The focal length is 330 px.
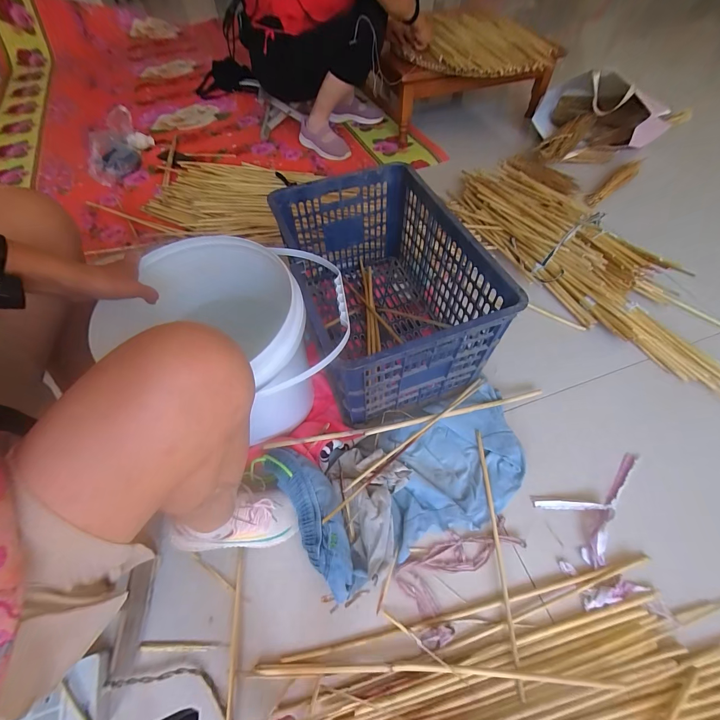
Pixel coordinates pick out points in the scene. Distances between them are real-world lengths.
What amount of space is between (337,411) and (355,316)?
0.26m

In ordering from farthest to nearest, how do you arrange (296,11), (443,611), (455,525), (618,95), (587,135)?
(587,135) → (618,95) → (296,11) → (455,525) → (443,611)

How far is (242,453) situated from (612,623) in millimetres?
660

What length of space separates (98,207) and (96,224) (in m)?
0.06

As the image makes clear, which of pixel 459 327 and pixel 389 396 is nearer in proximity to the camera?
pixel 459 327

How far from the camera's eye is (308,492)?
0.58 metres

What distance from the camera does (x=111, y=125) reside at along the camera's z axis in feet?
4.27

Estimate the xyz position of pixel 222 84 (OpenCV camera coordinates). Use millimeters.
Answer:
(-709, -1426, 1694)

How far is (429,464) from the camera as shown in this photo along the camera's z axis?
26.51 inches

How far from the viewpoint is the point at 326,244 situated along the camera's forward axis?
0.90 meters

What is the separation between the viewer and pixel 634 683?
0.49 m

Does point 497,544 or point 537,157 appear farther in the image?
point 537,157

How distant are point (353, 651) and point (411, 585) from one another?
0.13 m

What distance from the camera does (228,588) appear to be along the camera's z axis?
0.58 meters

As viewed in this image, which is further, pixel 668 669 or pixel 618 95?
pixel 618 95

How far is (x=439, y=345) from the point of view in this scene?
537 millimetres

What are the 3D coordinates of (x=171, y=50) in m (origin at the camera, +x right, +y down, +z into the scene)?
(-1.076, -1.769, 1.873)

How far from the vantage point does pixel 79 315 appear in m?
0.47

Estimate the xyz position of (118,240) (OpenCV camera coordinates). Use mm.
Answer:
(-796, -395, 1080)

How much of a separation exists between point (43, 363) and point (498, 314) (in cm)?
67.7

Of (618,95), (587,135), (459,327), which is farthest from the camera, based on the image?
(587,135)

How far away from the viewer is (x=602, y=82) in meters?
1.16

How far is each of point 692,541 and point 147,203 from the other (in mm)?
1760
